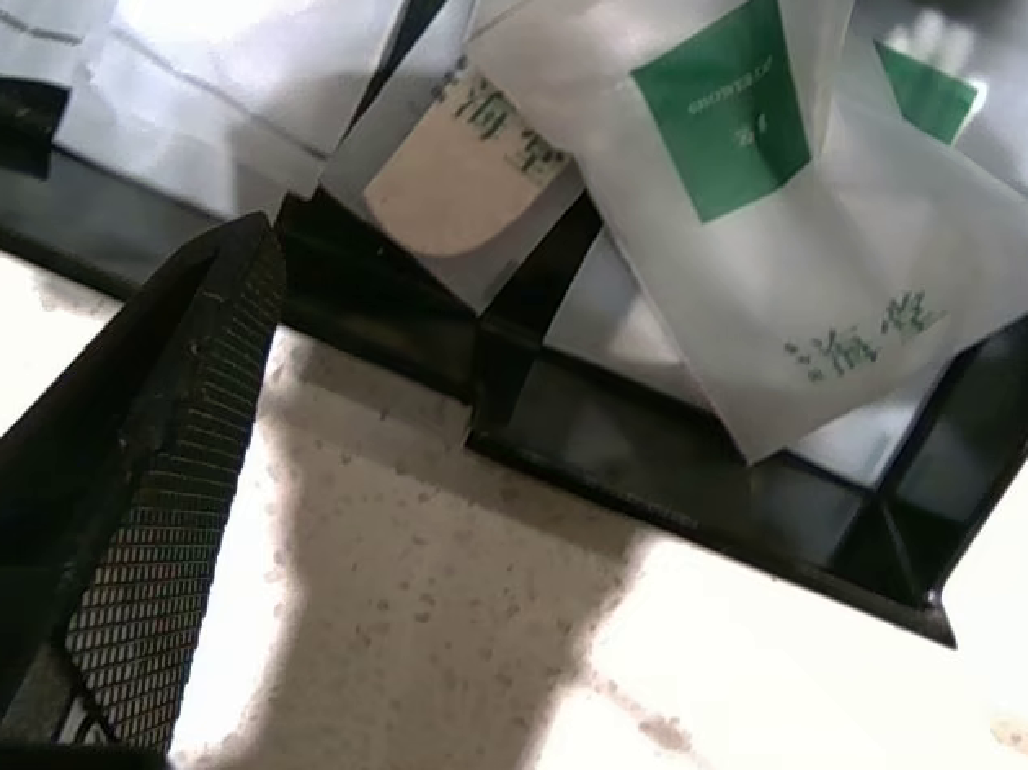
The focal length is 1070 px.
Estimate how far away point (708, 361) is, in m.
0.18
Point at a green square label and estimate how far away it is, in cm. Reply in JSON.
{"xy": [722, 90], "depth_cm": 16.9}
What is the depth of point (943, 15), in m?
0.17
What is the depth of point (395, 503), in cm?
23.5
